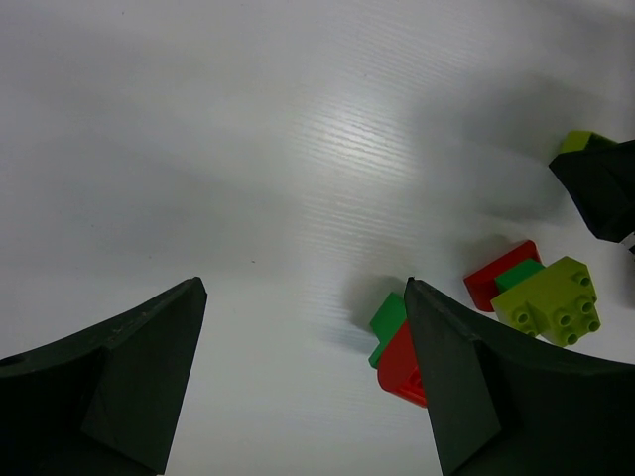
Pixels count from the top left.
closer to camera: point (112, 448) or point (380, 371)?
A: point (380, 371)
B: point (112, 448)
B
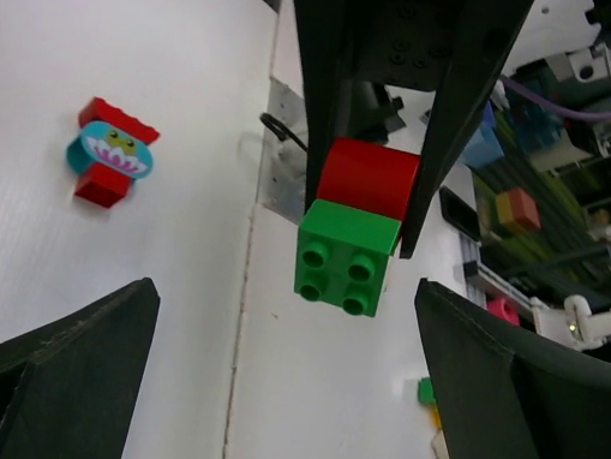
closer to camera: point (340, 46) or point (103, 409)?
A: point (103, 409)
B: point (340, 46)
A
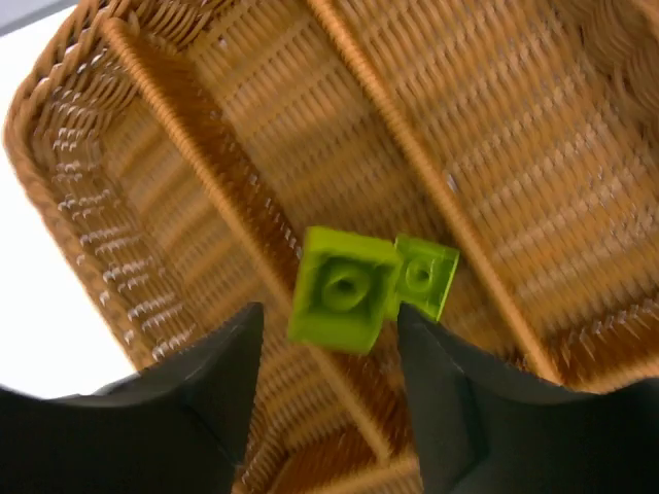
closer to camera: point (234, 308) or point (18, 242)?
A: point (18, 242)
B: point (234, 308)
B
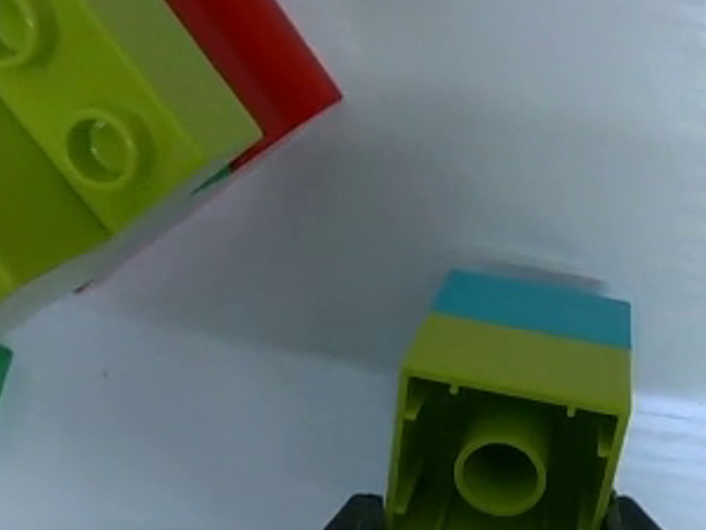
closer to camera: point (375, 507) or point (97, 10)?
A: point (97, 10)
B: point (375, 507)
A
